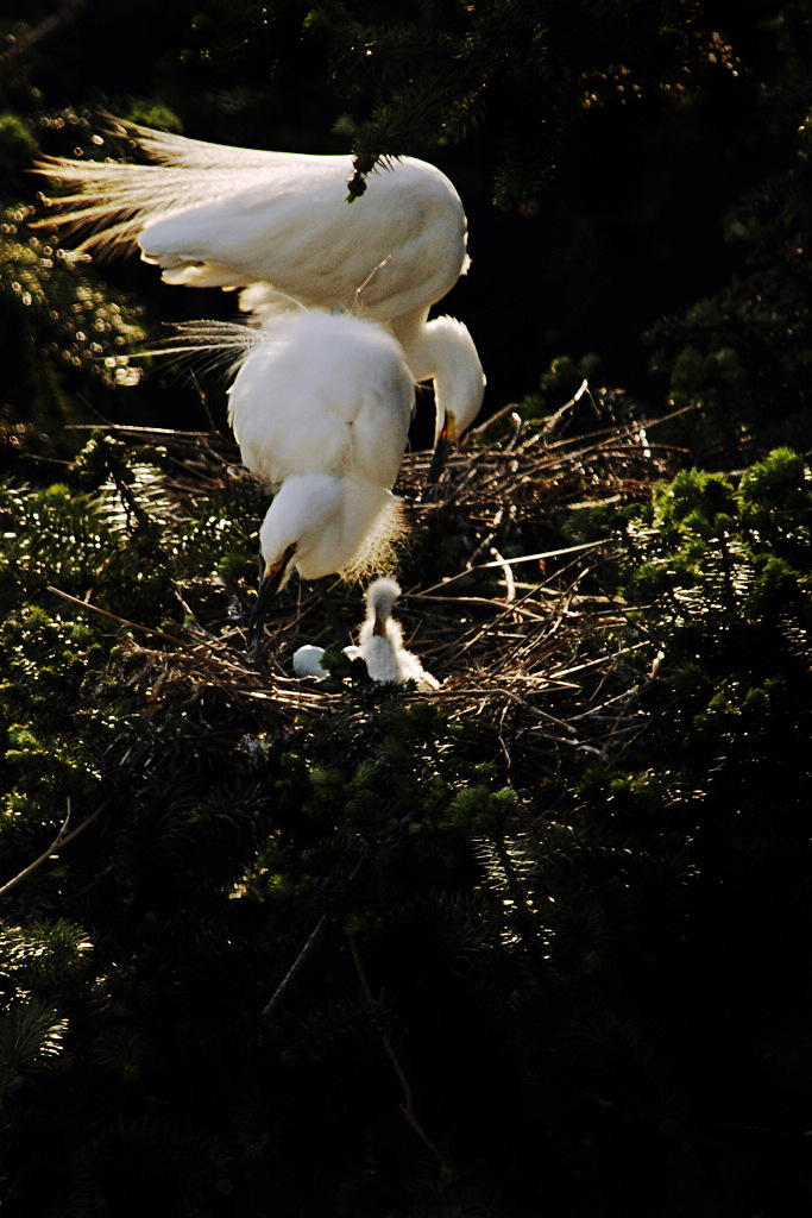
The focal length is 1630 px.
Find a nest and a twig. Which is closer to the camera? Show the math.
Nest: at (454, 594), depth ≈ 172.0 cm
Twig: at (396, 1063), depth ≈ 117.6 cm
Compare the depths: 117.6 < 172.0
Closer: twig
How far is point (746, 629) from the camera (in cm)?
120.4
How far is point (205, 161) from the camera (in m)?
1.835
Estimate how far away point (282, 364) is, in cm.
161.0
